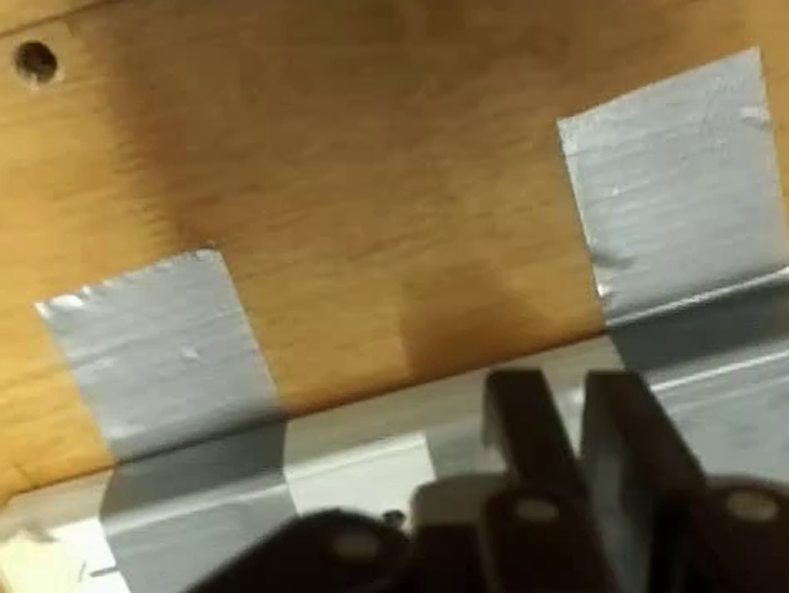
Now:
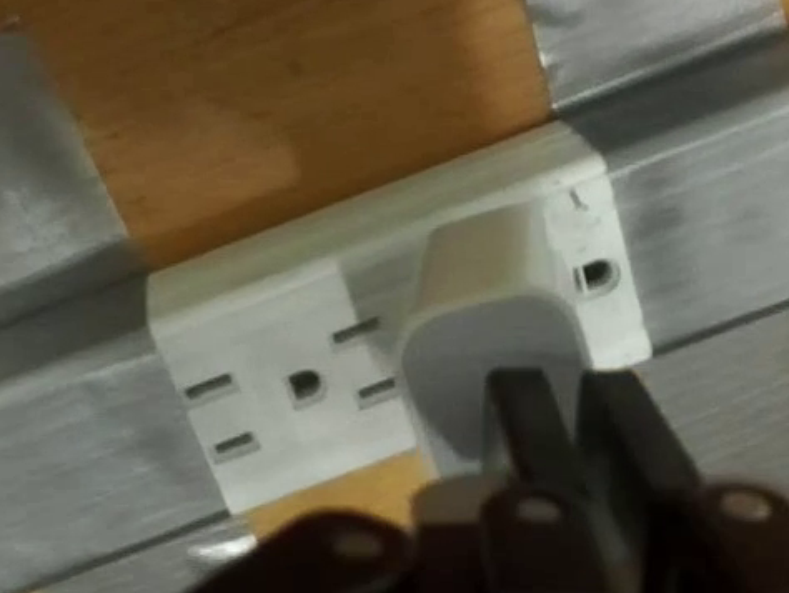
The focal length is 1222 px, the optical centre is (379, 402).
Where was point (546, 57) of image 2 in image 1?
[603, 288]
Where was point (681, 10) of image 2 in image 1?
[710, 262]
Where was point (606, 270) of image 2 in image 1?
hidden
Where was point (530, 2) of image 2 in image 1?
[591, 250]
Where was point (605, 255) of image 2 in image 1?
hidden
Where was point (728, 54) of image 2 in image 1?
[746, 296]
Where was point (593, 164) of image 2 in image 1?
hidden
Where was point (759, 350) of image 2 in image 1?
hidden
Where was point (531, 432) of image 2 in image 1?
on the gripper
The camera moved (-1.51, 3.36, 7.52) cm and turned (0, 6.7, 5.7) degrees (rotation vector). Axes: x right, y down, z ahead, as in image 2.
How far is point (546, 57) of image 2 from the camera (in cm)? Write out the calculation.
Match in image 1: (603, 288)
Lens distortion: small
Without the rotation = (603, 288) rotated by (0, -6.7, -5.7) degrees = (446, 275)
Disparity in y = 275 - 57 = 218 px
Pixels from centre = 275 - 402 = -127 px
Depth = (focal length · move down - pixels from centre · move ahead) / disparity = (1222 · 3.36 - (-127) · 7.52) / 218 = (4105.92 - (-955.04)) / 218 = 5060.96 / 218 = 23.2 cm
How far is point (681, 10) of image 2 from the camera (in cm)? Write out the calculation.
Match in image 1: (710, 262)
Lens distortion: small
Without the rotation = (710, 262) rotated by (0, -6.7, -5.7) degrees = (546, 241)
Disparity in y = 241 - 10 = 231 px
Pixels from centre = 241 - 402 = -161 px
Depth = (focal length · move down - pixels from centre · move ahead) / disparity = (1222 · 3.36 - (-161) · 7.52) / 231 = (4105.92 - (-1210.72)) / 231 = 5316.64 / 231 = 23.0 cm
